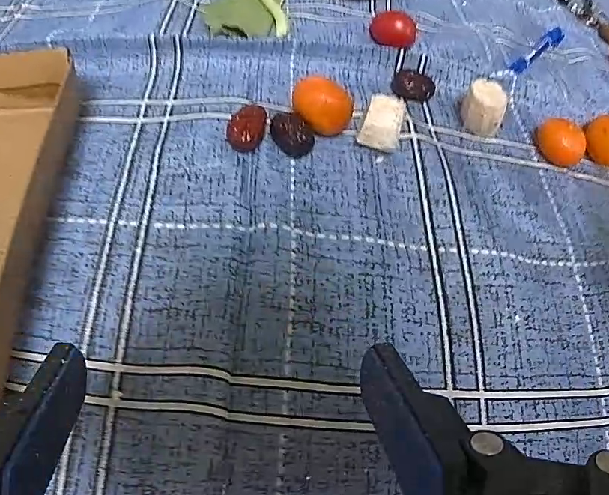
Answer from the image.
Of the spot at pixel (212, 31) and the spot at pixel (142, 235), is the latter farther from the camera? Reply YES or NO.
NO
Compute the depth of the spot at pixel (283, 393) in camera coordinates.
17.4 cm
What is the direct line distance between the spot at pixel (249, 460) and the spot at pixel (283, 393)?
2.9 cm
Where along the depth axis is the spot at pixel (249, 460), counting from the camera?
15.8 cm
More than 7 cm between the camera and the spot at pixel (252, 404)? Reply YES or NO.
YES
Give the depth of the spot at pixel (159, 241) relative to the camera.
20.2 cm
